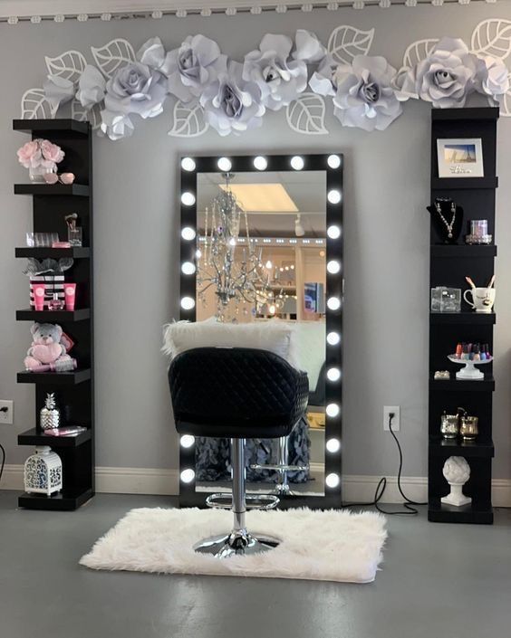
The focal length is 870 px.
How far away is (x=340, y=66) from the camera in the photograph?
13.3 ft

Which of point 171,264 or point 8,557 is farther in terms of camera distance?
point 171,264

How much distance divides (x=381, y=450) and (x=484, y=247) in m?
1.10

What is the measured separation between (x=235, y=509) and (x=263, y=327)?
73cm

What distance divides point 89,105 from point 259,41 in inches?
34.6

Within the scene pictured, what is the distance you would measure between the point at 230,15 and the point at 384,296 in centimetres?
153

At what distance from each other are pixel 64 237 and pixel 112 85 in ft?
2.54

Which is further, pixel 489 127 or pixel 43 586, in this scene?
pixel 489 127

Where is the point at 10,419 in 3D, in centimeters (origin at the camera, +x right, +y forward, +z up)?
(-125, 447, -51)

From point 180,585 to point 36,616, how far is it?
0.52 m

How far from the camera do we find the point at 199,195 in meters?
4.22

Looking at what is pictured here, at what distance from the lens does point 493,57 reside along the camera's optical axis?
4004 mm

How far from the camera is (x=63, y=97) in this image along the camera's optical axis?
14.0ft

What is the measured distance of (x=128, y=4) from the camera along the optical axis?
13.8 ft

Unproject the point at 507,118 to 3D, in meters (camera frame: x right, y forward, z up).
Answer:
(1.17, 4.04, 0.93)

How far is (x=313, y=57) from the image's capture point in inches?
160

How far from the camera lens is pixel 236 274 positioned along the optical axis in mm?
4172

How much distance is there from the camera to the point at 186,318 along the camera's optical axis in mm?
4230

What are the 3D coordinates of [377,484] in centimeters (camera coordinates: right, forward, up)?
(59, 423, -80)

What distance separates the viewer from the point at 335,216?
13.5 feet

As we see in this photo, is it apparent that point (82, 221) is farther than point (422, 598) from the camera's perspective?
Yes
